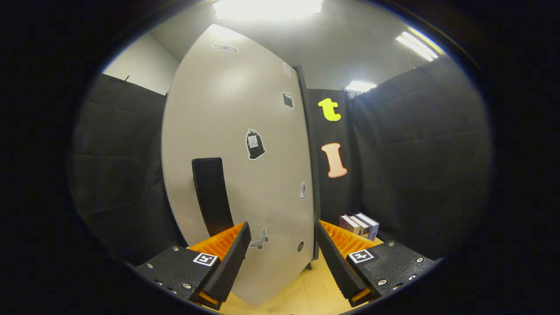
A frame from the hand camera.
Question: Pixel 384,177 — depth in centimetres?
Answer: 101.4 cm.

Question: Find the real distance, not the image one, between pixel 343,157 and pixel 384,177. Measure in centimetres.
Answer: 47.7 cm.

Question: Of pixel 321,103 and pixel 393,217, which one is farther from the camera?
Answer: Pixel 321,103.

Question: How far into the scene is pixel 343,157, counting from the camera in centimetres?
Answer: 134.7 cm.

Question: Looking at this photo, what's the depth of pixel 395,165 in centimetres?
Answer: 92.5 cm.

